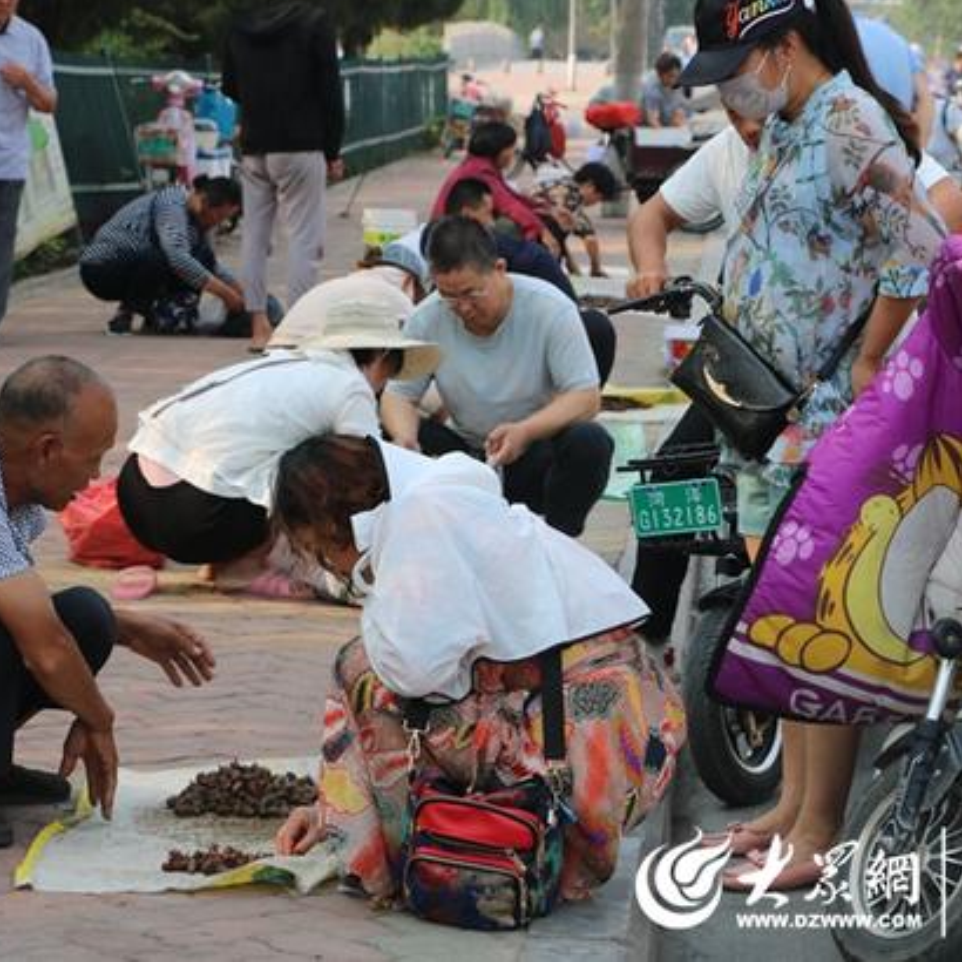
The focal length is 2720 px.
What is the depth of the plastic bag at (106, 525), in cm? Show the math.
Endpoints: (99, 477), (153, 568)
Actual span: about 34.7 cm
Span in the image = sqrt((153 - 99)^2 + (568 - 477)^2) = 106 px
Distance from the camera = focal length * actual span / span in the image = 2720 * 34.7 / 106 = 890.4 cm
